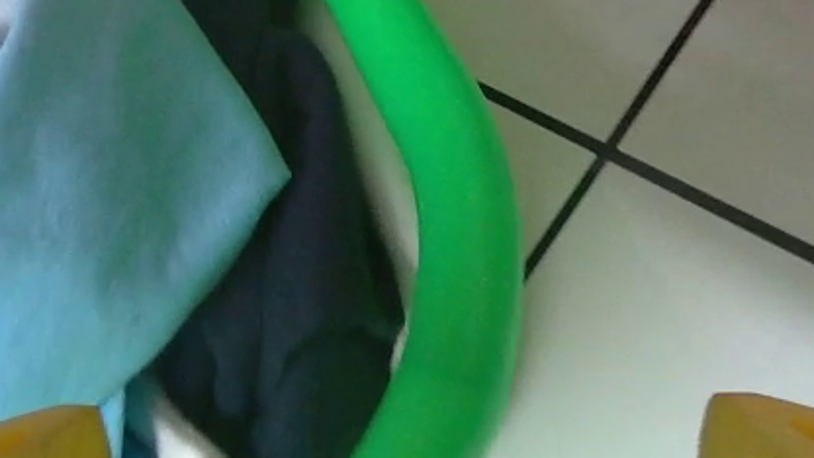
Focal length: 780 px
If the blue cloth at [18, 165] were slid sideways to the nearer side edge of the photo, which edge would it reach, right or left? left
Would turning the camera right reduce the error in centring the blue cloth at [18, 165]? no
